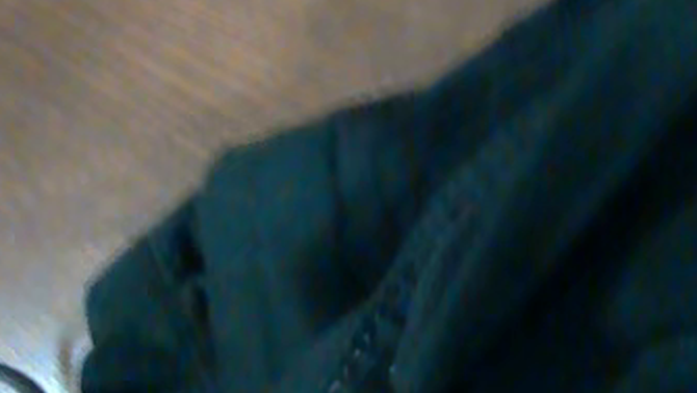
Could you estimate how far the spot at pixel 631,223 is from the camera? Use cm. Just the number.

19.1

Could you estimate how far the spot at pixel 288,294 is from the camera? Use cm. Just the number.

23.6

Could you estimate how far the spot at pixel 286,36 is from the camera? Use cm. Just the number.

25.9

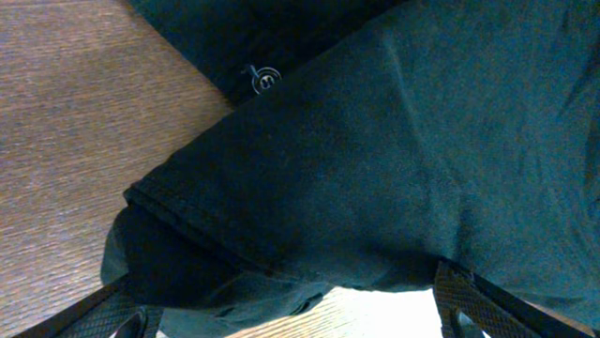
Could you estimate how far the spot at pixel 365,293 is from the camera? Use cm. Just the number.

17.6

Could you estimate how far the spot at pixel 62,38 is from the camera? Use cm. Just the number.

14.4

Could you estimate how far the spot at pixel 456,284 is from the camera? Use cm. Just the number.

8.2

